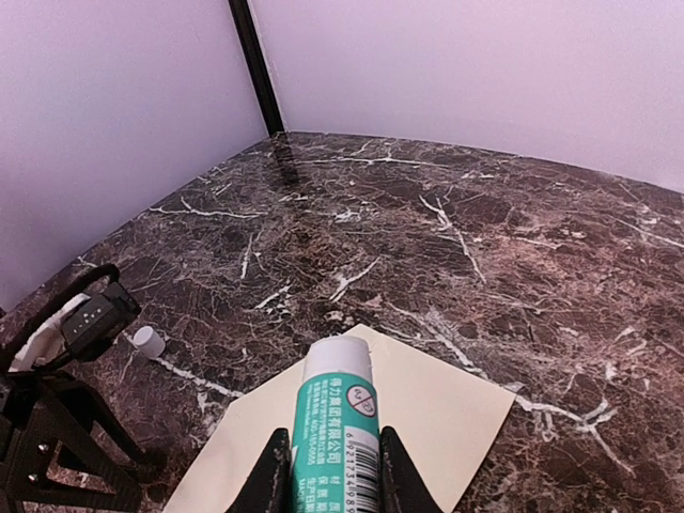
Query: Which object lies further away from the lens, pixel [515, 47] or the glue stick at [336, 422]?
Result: pixel [515, 47]
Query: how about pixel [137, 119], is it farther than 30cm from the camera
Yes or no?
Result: Yes
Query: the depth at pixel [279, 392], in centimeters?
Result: 24.8
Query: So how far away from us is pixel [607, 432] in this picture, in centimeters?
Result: 16.6
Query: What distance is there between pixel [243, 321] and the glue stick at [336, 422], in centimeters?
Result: 25.9
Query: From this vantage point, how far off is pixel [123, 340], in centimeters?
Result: 33.9
